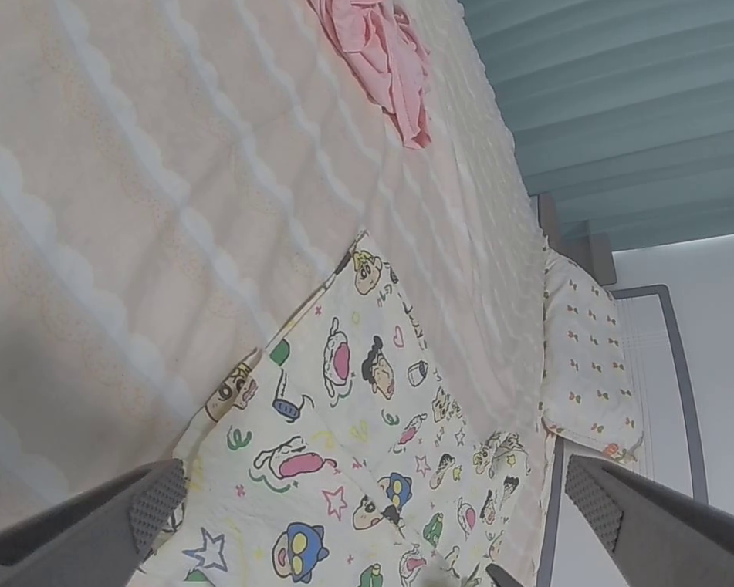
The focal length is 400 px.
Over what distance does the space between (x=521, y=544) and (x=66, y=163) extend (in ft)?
3.23

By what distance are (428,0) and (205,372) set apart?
0.85 meters

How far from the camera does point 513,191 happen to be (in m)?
1.08

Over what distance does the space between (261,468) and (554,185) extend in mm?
1746

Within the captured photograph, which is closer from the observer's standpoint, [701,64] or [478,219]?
[478,219]

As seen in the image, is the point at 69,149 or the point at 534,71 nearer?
the point at 69,149

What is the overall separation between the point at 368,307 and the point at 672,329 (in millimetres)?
1438

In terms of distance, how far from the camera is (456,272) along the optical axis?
1.854 feet

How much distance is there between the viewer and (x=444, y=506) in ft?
1.50

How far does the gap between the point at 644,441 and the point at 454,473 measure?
0.95 m

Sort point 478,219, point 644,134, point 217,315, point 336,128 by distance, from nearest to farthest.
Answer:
1. point 217,315
2. point 336,128
3. point 478,219
4. point 644,134

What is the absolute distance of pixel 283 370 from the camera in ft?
0.87

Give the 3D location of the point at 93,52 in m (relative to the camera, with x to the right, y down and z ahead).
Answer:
(-0.155, -0.133, 0.174)

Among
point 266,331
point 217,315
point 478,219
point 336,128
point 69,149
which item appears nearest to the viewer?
point 69,149

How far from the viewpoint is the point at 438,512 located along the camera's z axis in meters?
0.44

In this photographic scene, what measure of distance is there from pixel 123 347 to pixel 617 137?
5.573 feet

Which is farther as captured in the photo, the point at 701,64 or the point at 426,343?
the point at 701,64

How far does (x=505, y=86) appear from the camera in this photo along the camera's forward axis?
52.65 inches

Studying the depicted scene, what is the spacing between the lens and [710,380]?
1059mm

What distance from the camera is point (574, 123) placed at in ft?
4.42

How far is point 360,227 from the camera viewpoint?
1.223 feet

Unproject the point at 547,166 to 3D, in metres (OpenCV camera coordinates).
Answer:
(0.749, -0.520, 1.518)

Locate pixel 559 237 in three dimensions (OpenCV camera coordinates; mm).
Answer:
(870, -248, 1680)
